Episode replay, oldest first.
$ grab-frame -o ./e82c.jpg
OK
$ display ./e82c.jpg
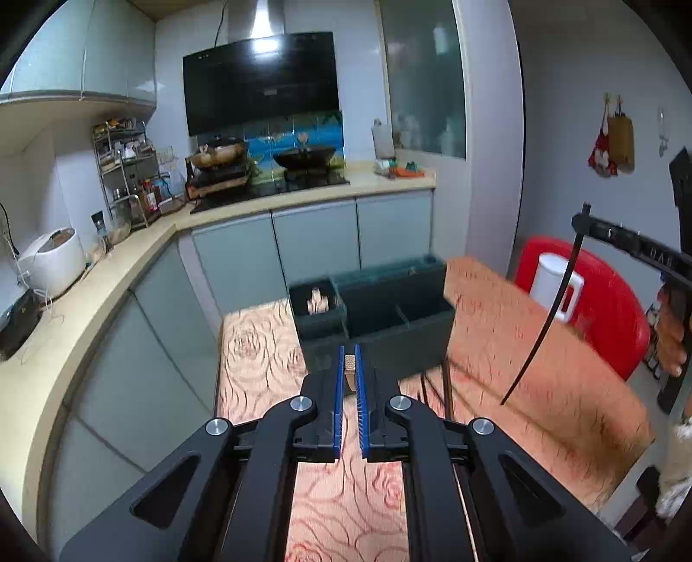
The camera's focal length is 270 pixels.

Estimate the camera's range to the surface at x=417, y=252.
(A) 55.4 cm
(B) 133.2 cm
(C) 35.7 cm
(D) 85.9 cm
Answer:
B
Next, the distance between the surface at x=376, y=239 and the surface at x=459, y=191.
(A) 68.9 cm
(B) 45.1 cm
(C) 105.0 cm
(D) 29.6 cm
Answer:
B
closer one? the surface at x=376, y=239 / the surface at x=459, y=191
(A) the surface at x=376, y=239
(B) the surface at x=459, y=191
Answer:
B
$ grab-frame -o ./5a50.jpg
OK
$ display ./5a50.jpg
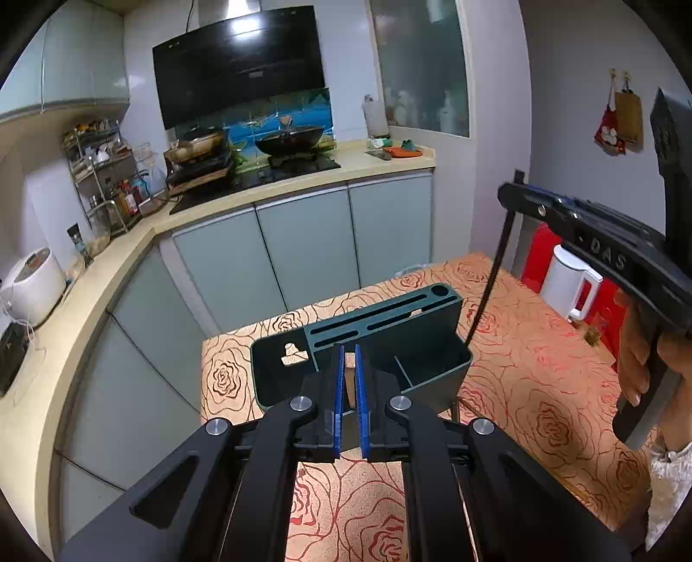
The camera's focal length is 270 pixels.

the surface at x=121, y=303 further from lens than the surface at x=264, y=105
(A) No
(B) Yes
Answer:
A
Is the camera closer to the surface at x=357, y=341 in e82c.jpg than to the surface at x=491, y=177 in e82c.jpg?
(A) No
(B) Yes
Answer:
B
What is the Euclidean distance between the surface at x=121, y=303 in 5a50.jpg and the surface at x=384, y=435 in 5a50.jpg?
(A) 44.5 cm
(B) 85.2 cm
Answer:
B
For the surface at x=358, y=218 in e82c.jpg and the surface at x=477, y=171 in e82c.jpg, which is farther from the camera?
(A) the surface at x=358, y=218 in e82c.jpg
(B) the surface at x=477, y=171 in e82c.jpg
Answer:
A
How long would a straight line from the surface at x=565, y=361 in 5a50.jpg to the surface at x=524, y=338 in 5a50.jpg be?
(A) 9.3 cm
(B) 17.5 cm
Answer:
A
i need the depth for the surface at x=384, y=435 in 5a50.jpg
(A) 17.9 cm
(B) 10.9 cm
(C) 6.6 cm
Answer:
C
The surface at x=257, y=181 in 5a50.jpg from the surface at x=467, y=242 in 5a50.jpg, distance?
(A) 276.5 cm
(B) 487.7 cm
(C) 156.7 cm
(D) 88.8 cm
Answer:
D
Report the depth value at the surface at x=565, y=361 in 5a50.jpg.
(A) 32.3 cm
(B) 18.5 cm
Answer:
A
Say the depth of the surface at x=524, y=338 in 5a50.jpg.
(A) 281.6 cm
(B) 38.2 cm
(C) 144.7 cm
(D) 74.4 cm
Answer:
B
